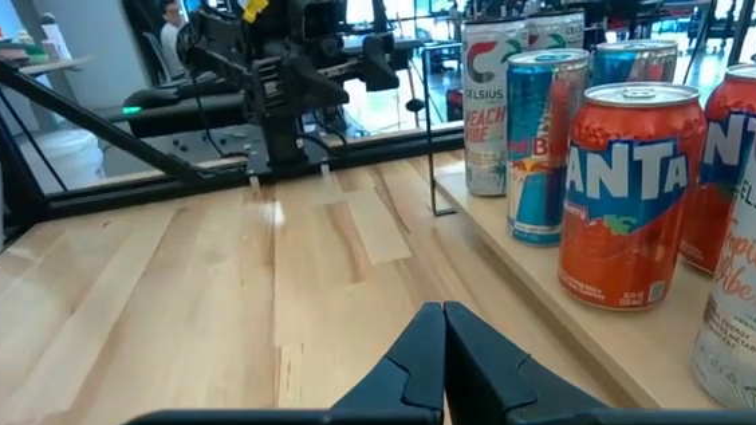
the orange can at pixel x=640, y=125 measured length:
125 mm.
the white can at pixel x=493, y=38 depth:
350 mm.
